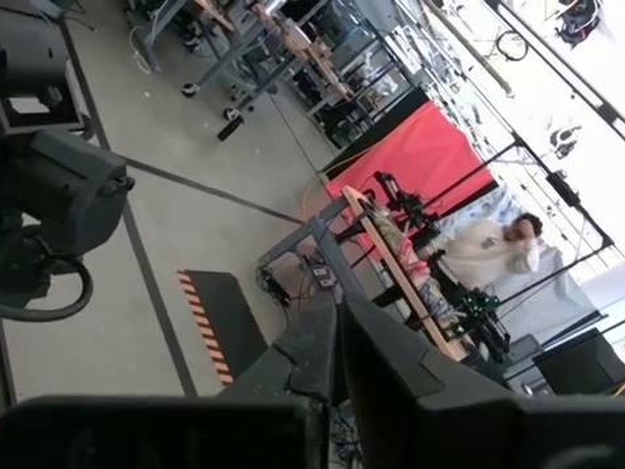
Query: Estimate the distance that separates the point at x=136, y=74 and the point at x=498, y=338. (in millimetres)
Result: Approximately 3152 mm
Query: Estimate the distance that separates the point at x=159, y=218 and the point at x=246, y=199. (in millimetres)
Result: Approximately 1131 mm
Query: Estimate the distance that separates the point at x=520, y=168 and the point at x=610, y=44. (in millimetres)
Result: Approximately 1218 mm
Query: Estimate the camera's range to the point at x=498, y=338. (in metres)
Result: Approximately 2.615 m
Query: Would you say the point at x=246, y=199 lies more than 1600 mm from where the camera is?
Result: Yes
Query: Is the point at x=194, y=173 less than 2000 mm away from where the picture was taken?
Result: No
